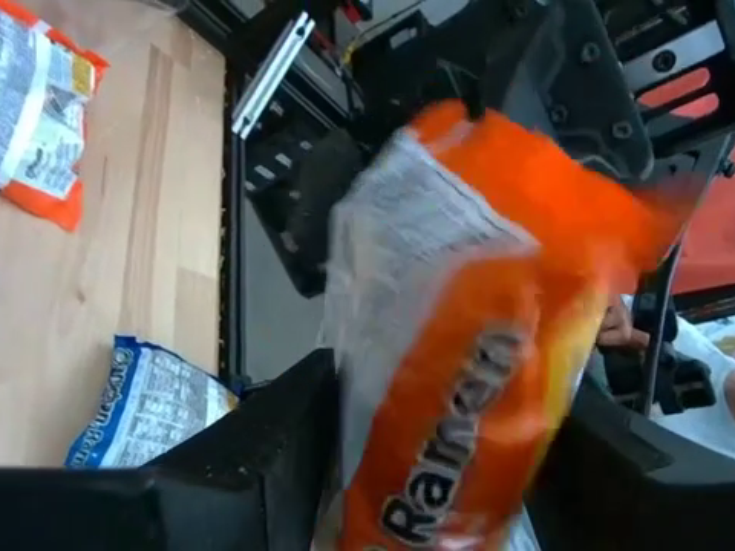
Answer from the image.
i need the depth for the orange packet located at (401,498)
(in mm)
77
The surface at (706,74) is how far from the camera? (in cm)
15.7
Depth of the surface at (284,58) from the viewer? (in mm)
565
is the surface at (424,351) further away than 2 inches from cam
yes
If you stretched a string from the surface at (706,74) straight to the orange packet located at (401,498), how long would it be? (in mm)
164
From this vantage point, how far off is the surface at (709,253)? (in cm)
172.4
